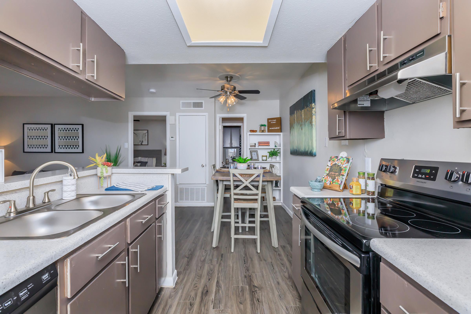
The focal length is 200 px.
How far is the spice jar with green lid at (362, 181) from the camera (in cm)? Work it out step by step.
Edge pixels: (361, 171), (363, 193)
True size: about 17.2 cm
Size in the image = sqrt((363 - 361)^2 + (193 - 171)^2) = 22 px
Distance = focal length * true size / size in the image = 200 * 17.2 / 22 = 156.4 cm
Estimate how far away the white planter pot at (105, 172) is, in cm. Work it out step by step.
Edge pixels: (96, 172), (111, 171)
True size: about 13.3 cm
Size in the image = sqrt((111 - 96)^2 + (172 - 171)^2) = 15 px
Distance = focal length * true size / size in the image = 200 * 13.3 / 15 = 177.3 cm
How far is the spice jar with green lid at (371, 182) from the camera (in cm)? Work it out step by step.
Edge pixels: (371, 172), (371, 195)
True size: about 17.1 cm
Size in the image = 195 - 172 = 23 px
Distance = focal length * true size / size in the image = 200 * 17.1 / 23 = 148.7 cm
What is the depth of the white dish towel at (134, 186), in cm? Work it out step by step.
Edge pixels: (114, 183), (152, 188)
True size: about 32.0 cm
Size in the image = sqrt((152 - 114)^2 + (188 - 183)^2) = 38 px
Distance = focal length * true size / size in the image = 200 * 32.0 / 38 = 168.4 cm
